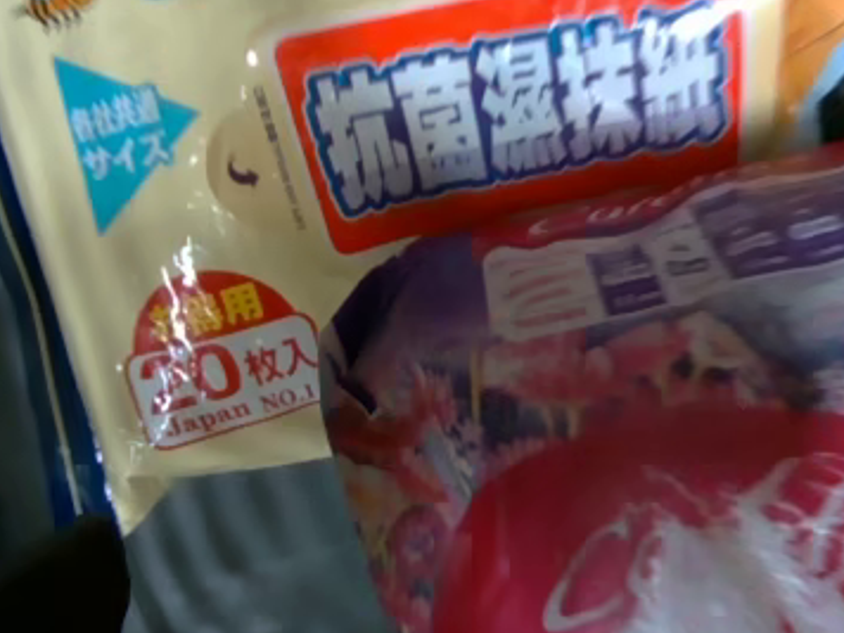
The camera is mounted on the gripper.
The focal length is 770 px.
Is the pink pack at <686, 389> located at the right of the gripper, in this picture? yes
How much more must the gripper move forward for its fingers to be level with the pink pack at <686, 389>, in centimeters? roughly 2.4 centimeters
